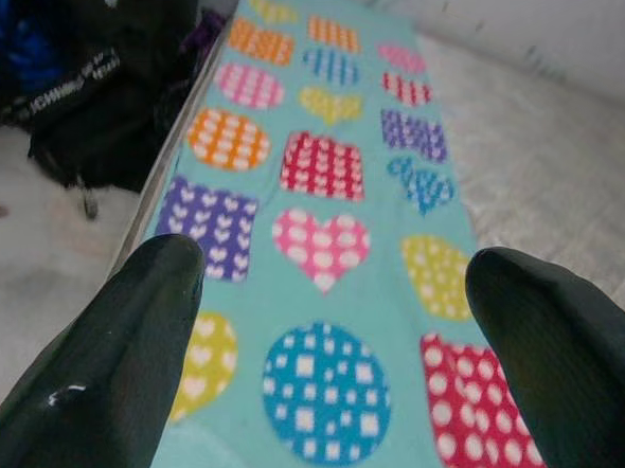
Seen from the camera, of the spot at x=465, y=87 and the spot at x=400, y=459 the further one is the spot at x=465, y=87.
The spot at x=432, y=143 appears at a camera distance of 827 mm.
Of the spot at x=242, y=410 and the spot at x=471, y=264, the more distant from the viewpoint is the spot at x=242, y=410.
As the crow flies, the spot at x=471, y=264 to the spot at x=432, y=143 is 771 mm.
The spot at x=284, y=324 lies at roughly 450 mm from the camera.
The spot at x=211, y=218 appears at a camera distance of 516 mm.
